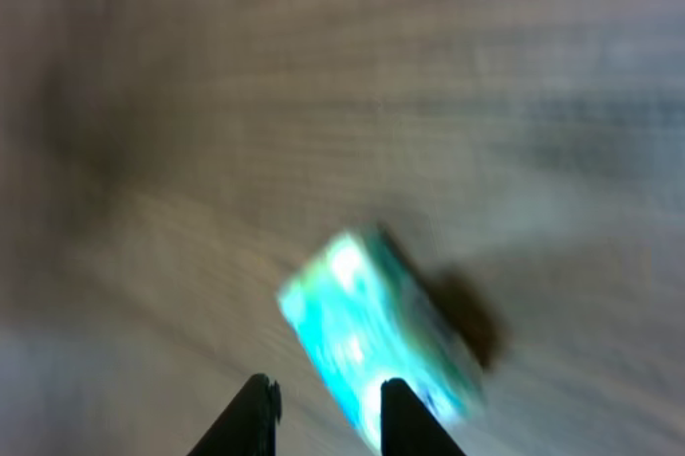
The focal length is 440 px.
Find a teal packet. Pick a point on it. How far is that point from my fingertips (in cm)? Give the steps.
Where the fingertips would meet: at (338, 399), depth ~ 9.5 cm
Teal packet: at (377, 337), depth ~ 15.0 cm
Forward = object depth - fingertip depth = 15.0 - 9.5 = 5.5 cm
Right of the fingertips ~ 1.3 cm
Down from the fingertips ~ -0.1 cm
Total distance = sqrt(forward**2 + right**2 + down**2) = sqrt(5.5**2 + 1.3**2 + (-0.1)**2) = 5.7 cm
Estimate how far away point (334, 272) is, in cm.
15.8
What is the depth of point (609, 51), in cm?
13.9
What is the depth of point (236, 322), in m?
0.234
